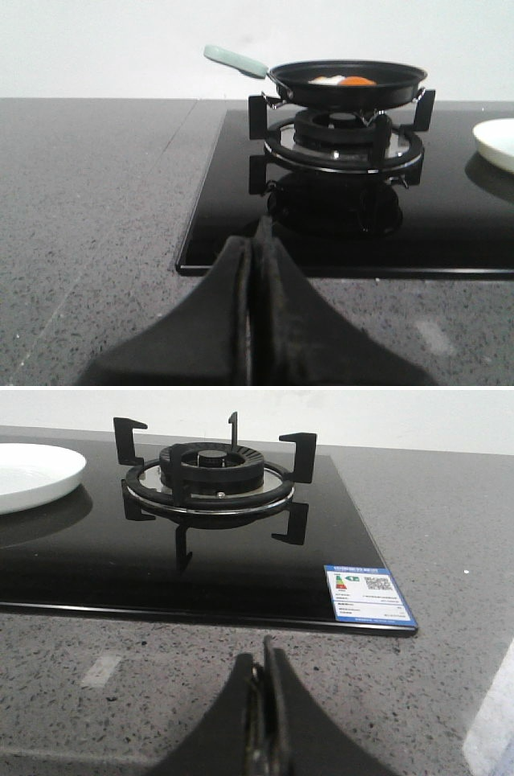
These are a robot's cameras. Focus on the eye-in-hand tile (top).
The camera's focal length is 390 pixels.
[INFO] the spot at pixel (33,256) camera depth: 11 in
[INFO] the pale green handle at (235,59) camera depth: 14 in
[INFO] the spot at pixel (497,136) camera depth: 18 in
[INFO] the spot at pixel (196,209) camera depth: 13 in
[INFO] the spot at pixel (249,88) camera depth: 28 in
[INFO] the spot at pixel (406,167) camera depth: 16 in
